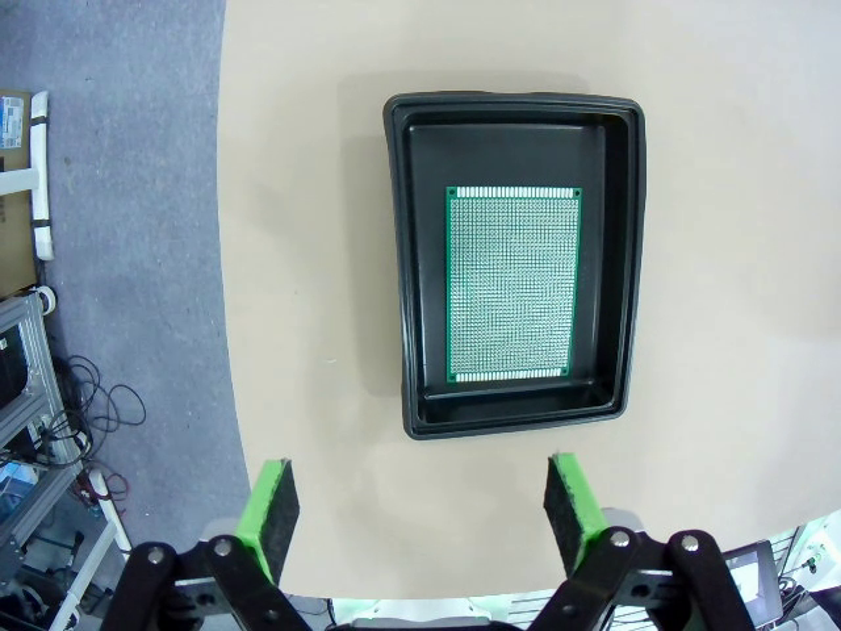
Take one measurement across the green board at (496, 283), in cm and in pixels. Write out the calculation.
True size ≈ 7.8 cm
Opposite edges: (447, 283), (576, 283)
Size in the image = 576 − 447 = 129 px
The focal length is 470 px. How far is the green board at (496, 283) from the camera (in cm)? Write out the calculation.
Distance = focal length × true size ÷ size in the image = 470 × 7.8 ÷ 129 = 28.4 cm
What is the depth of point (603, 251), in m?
0.27
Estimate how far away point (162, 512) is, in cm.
140.1
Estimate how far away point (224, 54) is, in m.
0.22
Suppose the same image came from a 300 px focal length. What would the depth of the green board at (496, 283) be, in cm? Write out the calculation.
Distance = focal length × true size ÷ size in the image = 300 × 7.8 ÷ 129 = 18.1 cm
